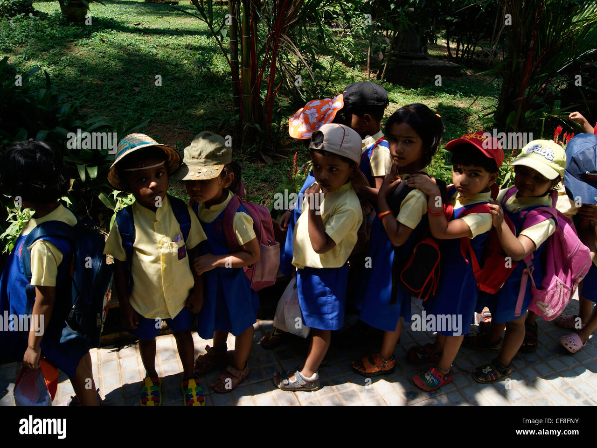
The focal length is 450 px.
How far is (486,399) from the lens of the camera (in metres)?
2.90

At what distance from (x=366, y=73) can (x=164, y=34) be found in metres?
4.12

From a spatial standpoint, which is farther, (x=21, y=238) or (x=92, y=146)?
(x=92, y=146)

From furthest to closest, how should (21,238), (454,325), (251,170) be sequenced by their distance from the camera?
(251,170) → (454,325) → (21,238)

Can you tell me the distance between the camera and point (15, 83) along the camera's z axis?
4643 mm

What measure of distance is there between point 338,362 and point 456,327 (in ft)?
2.84

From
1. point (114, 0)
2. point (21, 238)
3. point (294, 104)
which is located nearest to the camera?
point (21, 238)

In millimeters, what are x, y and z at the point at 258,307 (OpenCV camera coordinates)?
(-255, 525, 2854)

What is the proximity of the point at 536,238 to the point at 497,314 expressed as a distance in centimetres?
58

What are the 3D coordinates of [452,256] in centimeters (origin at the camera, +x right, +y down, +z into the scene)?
(90, 19, 265)

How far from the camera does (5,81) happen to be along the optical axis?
469 centimetres

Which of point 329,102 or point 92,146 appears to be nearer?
point 329,102

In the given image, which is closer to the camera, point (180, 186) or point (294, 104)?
point (180, 186)

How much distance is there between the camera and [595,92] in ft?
21.8

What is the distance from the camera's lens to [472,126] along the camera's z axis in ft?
21.4

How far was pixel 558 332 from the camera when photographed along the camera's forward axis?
3.54m

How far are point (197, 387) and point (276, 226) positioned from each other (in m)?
1.16

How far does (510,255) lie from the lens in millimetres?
2530

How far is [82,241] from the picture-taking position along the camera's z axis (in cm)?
228

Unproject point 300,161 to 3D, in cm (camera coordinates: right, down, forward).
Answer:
(2, -73, 529)

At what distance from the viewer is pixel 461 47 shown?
12.2 m

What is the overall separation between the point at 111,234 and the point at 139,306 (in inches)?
16.8

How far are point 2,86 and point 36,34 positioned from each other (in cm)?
420
